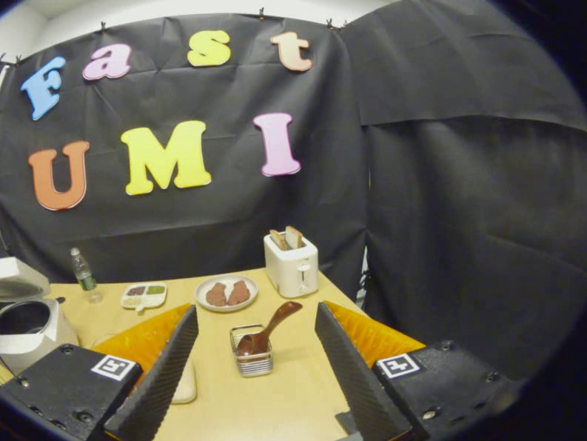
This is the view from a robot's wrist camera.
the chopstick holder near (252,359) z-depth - 368 millimetres.
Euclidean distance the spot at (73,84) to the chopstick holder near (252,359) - 1245 millimetres.
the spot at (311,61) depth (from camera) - 899 millimetres.
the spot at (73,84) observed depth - 484 millimetres.
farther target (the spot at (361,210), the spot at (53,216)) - The spot at (361,210).
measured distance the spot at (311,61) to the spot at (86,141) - 1086 millimetres.
